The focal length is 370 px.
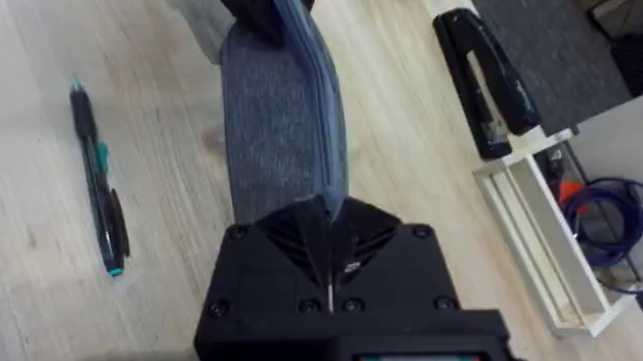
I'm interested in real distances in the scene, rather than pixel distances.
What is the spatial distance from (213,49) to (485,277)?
0.334m

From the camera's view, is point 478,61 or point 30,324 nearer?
point 30,324

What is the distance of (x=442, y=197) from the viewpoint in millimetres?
377

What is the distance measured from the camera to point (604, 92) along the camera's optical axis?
2.268 meters

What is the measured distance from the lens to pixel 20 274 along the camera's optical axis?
23.1 cm

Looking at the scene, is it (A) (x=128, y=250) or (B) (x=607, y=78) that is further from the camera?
(B) (x=607, y=78)

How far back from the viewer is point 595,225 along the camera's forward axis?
397 mm

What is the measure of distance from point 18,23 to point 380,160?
1.002 feet

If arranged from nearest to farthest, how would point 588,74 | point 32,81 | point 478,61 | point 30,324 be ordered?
point 30,324 < point 32,81 < point 478,61 < point 588,74

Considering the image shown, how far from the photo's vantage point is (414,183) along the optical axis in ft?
1.210

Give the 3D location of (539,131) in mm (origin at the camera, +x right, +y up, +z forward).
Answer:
(275, 62, 468)

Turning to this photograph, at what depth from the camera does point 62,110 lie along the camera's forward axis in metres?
0.268

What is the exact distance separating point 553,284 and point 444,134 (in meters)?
0.189

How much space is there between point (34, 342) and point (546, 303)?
424 millimetres

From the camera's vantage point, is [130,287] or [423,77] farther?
[423,77]

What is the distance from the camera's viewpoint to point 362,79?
0.385 m

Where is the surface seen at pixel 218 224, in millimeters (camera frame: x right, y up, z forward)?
(-78, -33, 285)

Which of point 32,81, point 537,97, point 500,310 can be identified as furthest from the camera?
point 537,97

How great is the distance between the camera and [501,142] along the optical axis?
414mm

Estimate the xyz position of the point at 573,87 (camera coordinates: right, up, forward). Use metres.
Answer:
(1.469, 0.544, 2.150)

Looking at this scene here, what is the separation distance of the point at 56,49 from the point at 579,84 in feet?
8.553

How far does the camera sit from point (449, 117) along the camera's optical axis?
0.417 metres

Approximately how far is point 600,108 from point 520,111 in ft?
7.738
